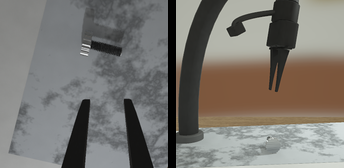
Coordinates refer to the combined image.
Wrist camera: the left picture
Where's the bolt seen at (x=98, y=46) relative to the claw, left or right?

Left

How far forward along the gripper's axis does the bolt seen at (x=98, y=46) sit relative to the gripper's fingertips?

12.9 centimetres

